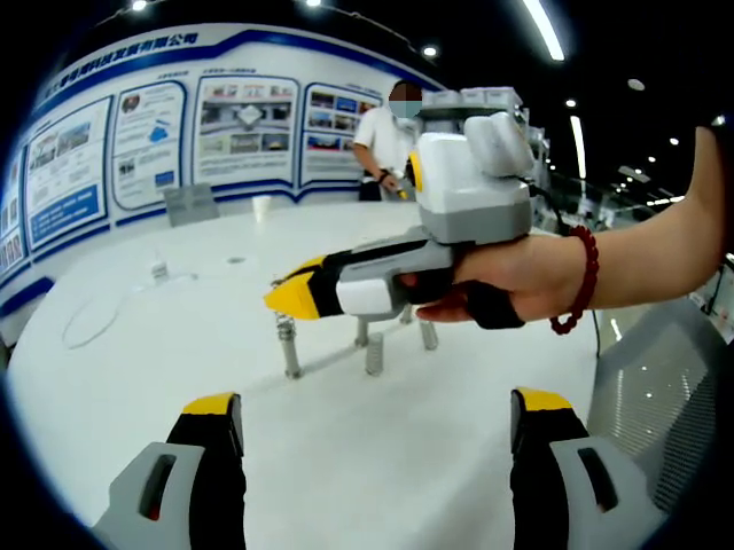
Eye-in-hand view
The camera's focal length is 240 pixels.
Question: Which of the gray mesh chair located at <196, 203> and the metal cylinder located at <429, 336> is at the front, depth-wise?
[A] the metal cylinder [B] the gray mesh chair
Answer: [A]

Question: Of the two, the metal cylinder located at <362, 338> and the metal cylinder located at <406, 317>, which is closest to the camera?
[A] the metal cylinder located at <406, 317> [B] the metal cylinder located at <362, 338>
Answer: [B]

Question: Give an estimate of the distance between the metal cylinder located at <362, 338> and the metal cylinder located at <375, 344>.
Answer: 1.6 centimetres

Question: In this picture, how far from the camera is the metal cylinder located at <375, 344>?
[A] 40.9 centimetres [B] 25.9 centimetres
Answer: [B]

